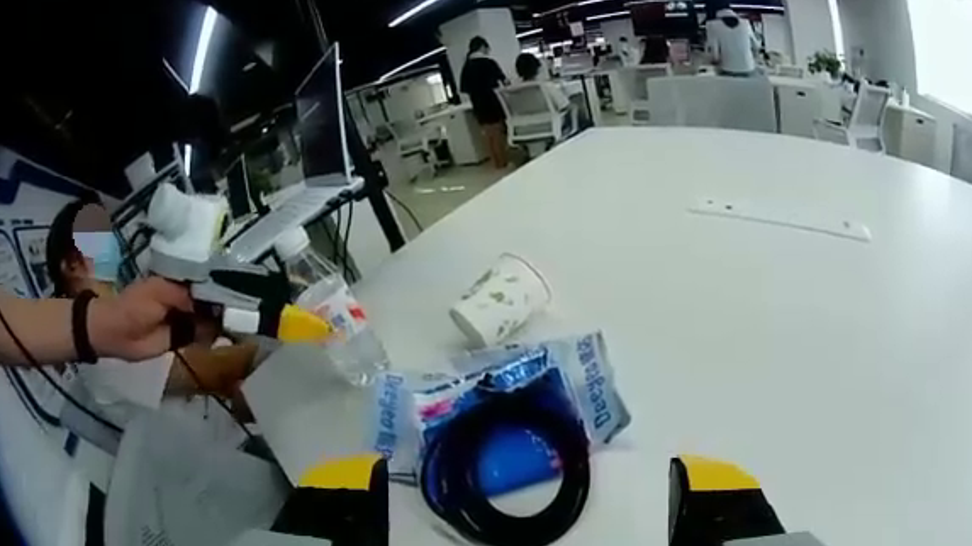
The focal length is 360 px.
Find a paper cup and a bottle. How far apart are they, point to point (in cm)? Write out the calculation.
Paper cup: pixel (511, 290), depth ≈ 32.7 cm
Bottle: pixel (319, 287), depth ≈ 28.0 cm
Difference across the image ≈ 16.7 cm
Depth difference = 32.7 - 28.0 = 4.7 cm
Distance = sqrt(difference across the image^2 + depth difference^2) = sqrt(16.7^2 + 4.7^2) = 17.3 cm
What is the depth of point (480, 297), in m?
0.324
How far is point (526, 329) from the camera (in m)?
0.356
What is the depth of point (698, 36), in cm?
221.7
